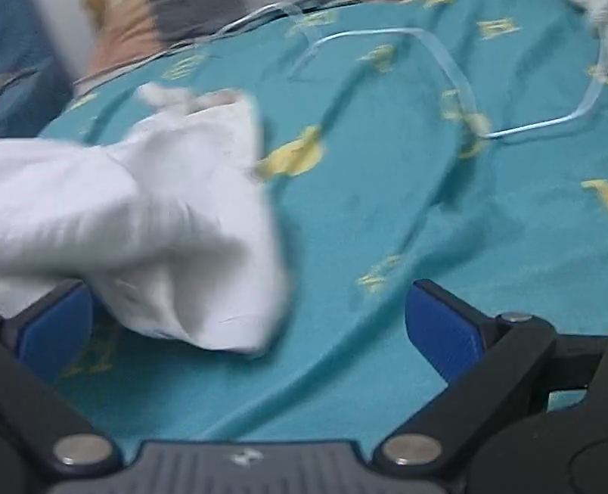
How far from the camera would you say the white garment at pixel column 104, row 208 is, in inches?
The depth is 10.7 in.
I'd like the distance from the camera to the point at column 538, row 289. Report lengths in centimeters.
Looks like 31.0 cm.
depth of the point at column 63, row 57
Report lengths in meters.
Its depth is about 1.278 m.
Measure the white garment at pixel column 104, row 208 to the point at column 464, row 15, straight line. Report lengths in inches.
Approximately 21.7 in.
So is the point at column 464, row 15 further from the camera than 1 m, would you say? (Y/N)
N
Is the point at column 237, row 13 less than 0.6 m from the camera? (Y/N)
N
